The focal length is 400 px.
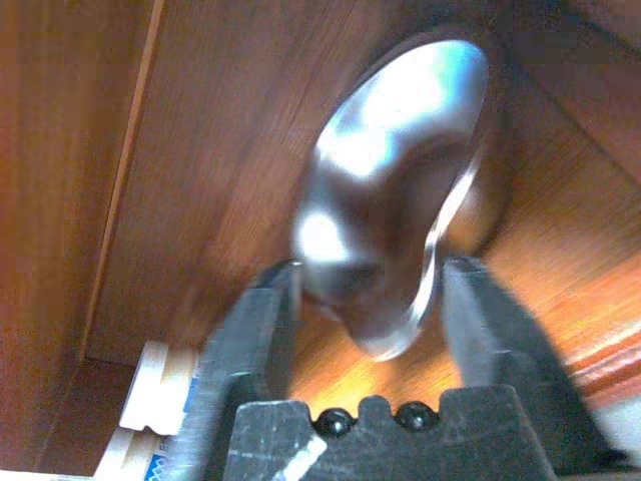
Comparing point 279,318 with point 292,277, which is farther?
point 292,277

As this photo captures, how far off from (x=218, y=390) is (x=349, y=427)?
2.4 centimetres

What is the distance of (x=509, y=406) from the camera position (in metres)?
0.060

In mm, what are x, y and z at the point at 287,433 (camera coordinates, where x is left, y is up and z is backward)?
(4, -30, -61)

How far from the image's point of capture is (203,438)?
6.8 centimetres

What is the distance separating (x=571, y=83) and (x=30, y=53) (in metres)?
0.179

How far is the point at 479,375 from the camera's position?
0.083 metres

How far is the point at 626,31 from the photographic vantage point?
0.113 metres

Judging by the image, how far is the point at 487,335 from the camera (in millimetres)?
79

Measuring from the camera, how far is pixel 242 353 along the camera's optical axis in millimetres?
77

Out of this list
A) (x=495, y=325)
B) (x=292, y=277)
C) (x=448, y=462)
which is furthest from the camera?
(x=292, y=277)

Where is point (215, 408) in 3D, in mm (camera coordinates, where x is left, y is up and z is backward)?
(18, -30, -70)

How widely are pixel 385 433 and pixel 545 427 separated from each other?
0.028 meters

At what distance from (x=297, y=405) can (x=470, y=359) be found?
0.145ft

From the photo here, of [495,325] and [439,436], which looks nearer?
[439,436]

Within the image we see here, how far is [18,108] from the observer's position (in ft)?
0.439

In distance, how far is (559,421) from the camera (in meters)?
0.066
